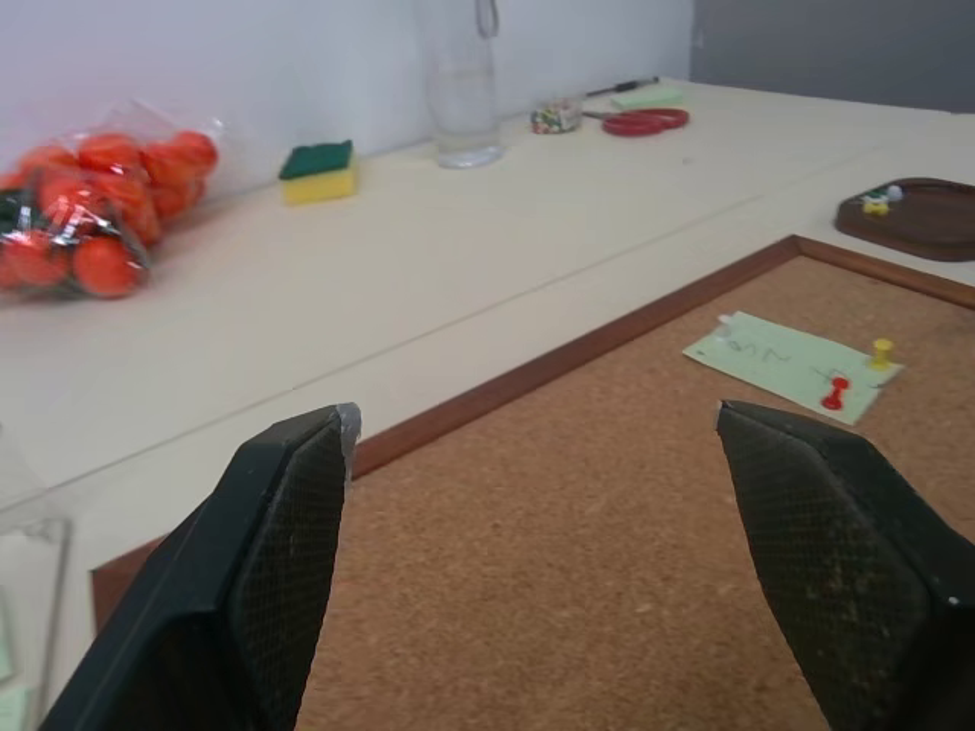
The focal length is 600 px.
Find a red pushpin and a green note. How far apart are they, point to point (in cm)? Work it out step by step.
Red pushpin: pixel (834, 402), depth ≈ 23.7 cm
Green note: pixel (794, 364), depth ≈ 26.3 cm
Offset in the image plane ≈ 1.6 cm
Depth offset = 26.3 - 23.7 = 2.6 cm
Total distance = √(offset in the image plane² + depth offset²) = √(1.6² + 2.6²) = 3.1 cm
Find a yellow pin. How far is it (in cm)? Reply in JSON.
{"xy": [881, 346], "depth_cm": 25.1}
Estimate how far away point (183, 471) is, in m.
0.279
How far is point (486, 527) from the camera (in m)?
0.211
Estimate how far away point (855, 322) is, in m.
0.286
